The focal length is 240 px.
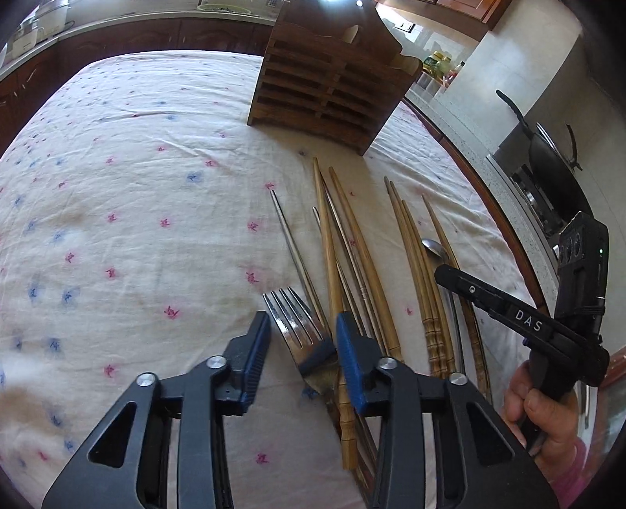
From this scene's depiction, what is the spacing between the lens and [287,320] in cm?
13.1

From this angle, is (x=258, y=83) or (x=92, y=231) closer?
(x=92, y=231)

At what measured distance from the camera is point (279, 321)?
12.9 centimetres

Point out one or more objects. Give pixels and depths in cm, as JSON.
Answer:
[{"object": "cloth-covered bench", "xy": [116, 194], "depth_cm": 12.2}]

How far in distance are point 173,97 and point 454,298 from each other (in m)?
0.371

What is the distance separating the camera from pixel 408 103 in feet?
1.829

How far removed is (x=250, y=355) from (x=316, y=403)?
5.9 centimetres

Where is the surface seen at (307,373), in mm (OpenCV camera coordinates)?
(-3, 61, 115)

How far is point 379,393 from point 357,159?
24.6cm

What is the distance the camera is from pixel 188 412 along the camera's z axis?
0.049 m

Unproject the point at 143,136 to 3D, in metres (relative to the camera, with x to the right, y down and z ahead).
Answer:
(-0.148, -0.106, 0.157)

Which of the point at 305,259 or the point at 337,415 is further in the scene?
the point at 305,259

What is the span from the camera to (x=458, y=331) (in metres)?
0.177

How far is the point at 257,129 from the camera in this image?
0.218 meters

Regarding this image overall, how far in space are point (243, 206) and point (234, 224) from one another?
17 millimetres

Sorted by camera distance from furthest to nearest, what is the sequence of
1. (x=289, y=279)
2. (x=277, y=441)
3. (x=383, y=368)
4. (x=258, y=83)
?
(x=258, y=83) > (x=289, y=279) > (x=277, y=441) > (x=383, y=368)

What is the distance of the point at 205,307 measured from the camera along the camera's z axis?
0.115 m

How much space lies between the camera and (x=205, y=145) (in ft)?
0.582
